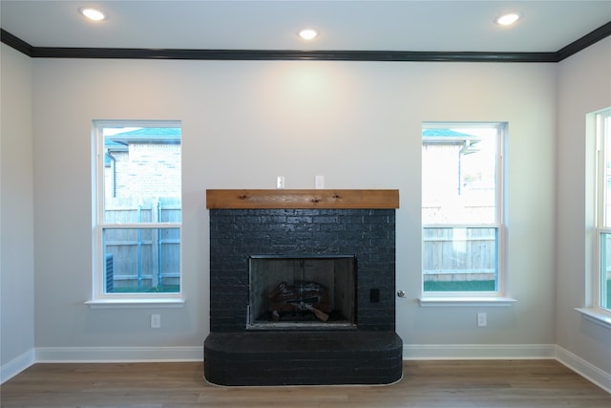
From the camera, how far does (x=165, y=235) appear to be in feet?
10.0

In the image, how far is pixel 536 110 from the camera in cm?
300

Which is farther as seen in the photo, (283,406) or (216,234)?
(216,234)

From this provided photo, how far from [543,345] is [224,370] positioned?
2.68m

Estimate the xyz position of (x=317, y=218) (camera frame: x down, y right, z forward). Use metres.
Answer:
(0.12, 0.10, 2.87)

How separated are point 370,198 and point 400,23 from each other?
129cm

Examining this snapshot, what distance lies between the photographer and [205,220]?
294 centimetres

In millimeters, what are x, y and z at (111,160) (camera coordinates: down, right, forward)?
(-383, -1694, 3051)

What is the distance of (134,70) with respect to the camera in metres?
2.91

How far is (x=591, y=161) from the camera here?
8.89 feet

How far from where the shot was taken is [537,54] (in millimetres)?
2947

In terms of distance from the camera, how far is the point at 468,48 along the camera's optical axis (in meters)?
2.85

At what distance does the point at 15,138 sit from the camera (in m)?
2.73

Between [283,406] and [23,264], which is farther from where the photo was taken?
[23,264]

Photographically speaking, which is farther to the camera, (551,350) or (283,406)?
(551,350)

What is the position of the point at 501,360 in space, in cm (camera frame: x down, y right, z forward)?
(133, 166, 296)

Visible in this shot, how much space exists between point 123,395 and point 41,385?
26.6 inches

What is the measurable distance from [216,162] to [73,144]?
3.93 feet

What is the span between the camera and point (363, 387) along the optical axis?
8.28ft

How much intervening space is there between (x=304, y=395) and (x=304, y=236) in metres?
1.15

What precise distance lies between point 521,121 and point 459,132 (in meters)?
0.50
